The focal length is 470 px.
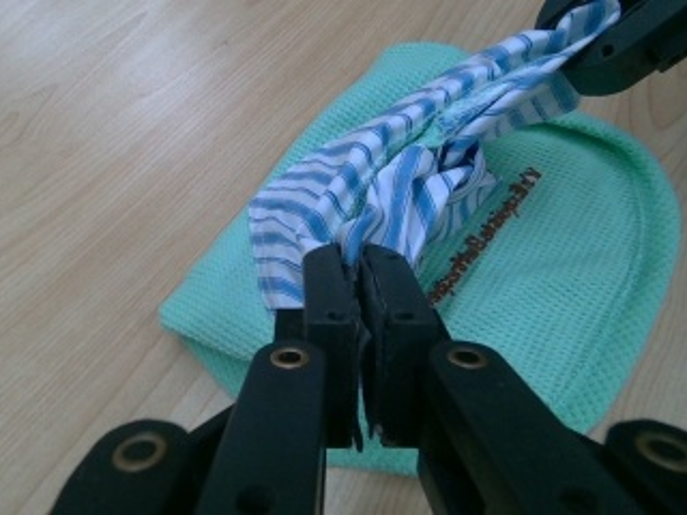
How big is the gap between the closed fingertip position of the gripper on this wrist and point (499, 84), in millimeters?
67

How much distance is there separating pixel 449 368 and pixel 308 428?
23 millimetres

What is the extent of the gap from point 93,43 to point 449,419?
29.0 cm

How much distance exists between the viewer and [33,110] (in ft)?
0.758

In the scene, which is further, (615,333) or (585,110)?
(585,110)

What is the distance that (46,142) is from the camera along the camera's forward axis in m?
0.220

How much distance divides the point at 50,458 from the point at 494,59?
18.6 cm

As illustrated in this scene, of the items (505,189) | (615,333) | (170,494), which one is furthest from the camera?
(505,189)

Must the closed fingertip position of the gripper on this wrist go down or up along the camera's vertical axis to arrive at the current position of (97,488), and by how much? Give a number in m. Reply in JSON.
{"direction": "down", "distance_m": 0.018}

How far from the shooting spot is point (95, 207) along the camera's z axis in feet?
0.655

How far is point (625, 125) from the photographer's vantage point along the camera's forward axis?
218mm

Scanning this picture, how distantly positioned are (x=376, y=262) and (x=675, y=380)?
13.1cm

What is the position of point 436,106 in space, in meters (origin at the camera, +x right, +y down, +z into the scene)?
(0.026, -0.043, 0.136)

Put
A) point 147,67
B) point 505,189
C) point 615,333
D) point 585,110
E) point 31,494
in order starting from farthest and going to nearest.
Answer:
point 147,67
point 585,110
point 505,189
point 615,333
point 31,494

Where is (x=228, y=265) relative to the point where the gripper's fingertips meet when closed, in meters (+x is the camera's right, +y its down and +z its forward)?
(-0.044, -0.005, 0.062)

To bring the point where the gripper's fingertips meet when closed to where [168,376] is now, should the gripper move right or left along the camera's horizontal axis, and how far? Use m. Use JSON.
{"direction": "left", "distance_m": 0.062}

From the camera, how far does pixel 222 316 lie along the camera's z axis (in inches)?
6.42

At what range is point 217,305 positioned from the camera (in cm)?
16.5

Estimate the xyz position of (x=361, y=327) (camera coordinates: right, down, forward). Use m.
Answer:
(0.003, 0.013, 0.088)

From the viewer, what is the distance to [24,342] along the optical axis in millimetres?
168

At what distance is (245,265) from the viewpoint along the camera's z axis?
17.5 cm

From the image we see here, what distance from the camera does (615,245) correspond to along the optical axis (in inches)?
7.29

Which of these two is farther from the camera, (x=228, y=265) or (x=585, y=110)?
(x=585, y=110)

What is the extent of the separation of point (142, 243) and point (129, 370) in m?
0.054

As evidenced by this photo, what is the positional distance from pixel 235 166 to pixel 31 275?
0.098m

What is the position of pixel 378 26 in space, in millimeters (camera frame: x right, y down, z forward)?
(19, -127, 259)

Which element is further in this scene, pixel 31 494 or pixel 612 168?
pixel 612 168
